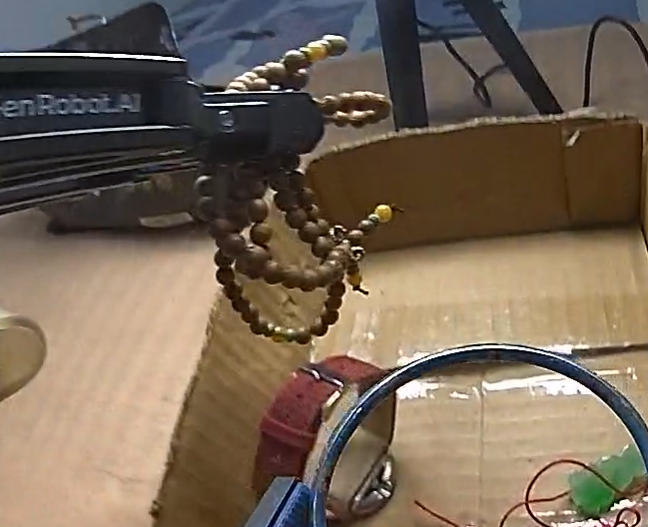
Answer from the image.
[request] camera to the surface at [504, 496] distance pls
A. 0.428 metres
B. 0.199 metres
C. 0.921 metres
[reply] B. 0.199 metres
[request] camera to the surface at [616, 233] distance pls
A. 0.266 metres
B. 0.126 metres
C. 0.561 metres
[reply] A. 0.266 metres
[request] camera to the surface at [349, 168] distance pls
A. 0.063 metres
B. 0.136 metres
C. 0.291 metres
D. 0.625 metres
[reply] C. 0.291 metres
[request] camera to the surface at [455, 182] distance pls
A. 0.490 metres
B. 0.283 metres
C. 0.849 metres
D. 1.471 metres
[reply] B. 0.283 metres
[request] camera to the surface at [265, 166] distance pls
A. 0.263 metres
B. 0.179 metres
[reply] B. 0.179 metres
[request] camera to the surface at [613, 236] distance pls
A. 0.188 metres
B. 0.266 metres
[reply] B. 0.266 metres
